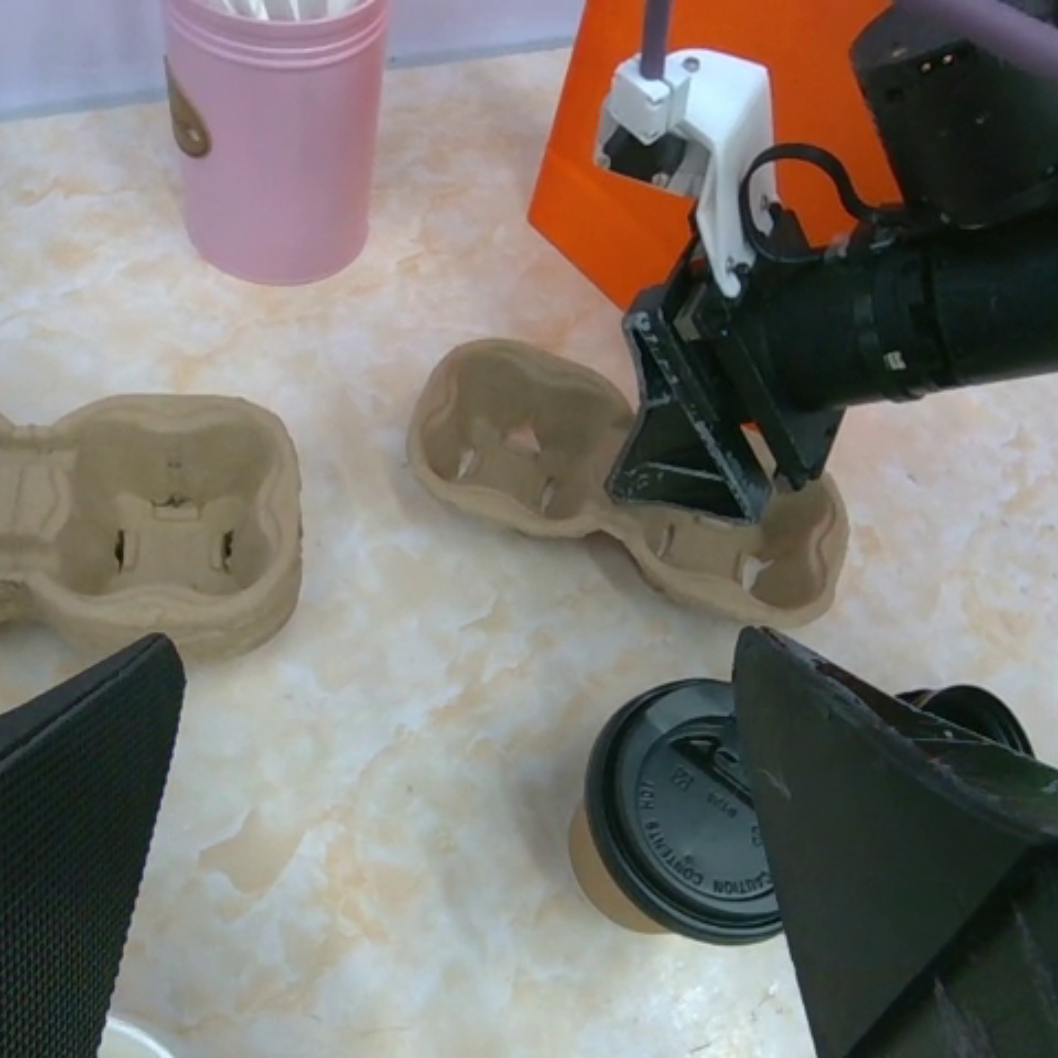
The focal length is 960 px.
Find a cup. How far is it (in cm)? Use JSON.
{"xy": [274, 82], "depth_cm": 42.8}
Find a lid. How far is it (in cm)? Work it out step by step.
Location: (677, 836)
Opposite edges: (647, 693), (699, 939)
Size in pixels = sqrt((699 - 647)**2 + (939 - 693)**2) = 251 px
Physical size ~ 8.1 cm
Distance = focal length * physical size / size in pixels = 960 * 8.1 / 251 = 31.0 cm
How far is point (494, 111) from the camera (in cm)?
64.4
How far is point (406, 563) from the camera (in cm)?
45.9
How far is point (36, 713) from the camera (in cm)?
10.9
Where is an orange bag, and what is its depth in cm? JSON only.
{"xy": [613, 221], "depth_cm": 53.6}
